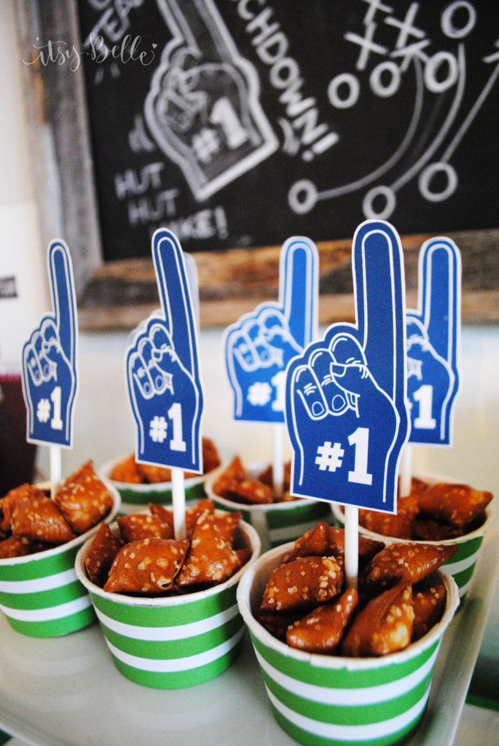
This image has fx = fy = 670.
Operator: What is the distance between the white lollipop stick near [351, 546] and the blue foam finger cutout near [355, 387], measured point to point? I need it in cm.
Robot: 6.8 cm
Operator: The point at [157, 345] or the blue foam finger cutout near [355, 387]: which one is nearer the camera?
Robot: The blue foam finger cutout near [355, 387] is nearer the lens.
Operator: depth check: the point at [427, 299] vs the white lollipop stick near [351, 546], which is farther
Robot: I'd go with the point at [427, 299].
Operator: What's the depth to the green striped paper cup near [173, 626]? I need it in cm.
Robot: It's 29.0 cm away.
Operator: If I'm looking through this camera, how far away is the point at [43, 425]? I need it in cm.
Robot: 38.0 cm.
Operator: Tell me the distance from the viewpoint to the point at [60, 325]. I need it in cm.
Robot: Maybe 35.8 cm.
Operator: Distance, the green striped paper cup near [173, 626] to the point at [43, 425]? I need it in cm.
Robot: I'd say 14.7 cm.
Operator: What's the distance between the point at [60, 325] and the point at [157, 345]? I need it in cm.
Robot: Best guess: 6.3 cm.
